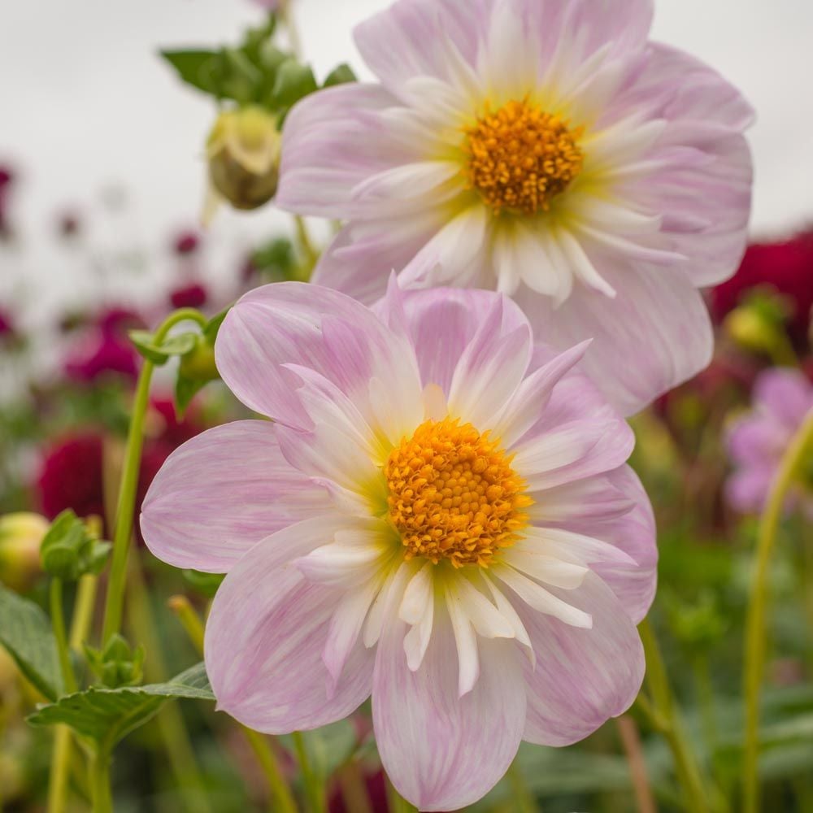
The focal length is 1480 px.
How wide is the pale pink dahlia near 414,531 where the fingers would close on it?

about 9.0cm

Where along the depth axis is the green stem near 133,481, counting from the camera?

about 31.4cm

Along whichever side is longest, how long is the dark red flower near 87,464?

about 7.6cm

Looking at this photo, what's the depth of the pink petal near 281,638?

about 27.1cm

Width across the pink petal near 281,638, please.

about 3.6cm

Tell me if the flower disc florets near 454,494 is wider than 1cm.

yes

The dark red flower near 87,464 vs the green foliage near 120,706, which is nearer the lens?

the green foliage

